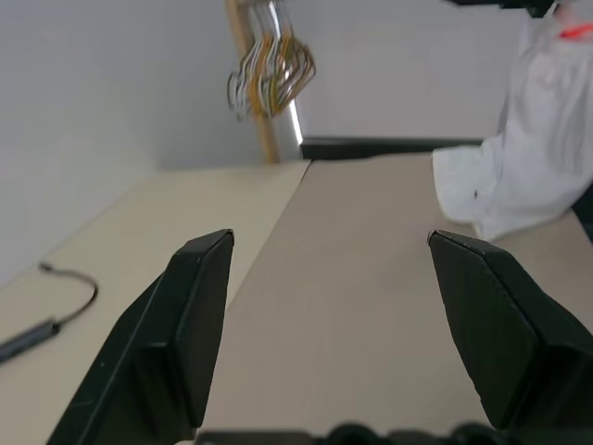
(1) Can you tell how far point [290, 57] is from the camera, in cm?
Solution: 72.9 centimetres
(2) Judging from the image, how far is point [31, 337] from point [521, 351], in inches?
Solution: 21.2 inches
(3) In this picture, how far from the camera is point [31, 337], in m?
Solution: 0.444 metres
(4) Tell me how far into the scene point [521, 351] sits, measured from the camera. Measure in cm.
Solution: 6.4 centimetres
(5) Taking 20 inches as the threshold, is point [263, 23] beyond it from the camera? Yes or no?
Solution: yes
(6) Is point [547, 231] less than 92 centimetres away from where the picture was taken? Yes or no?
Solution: yes
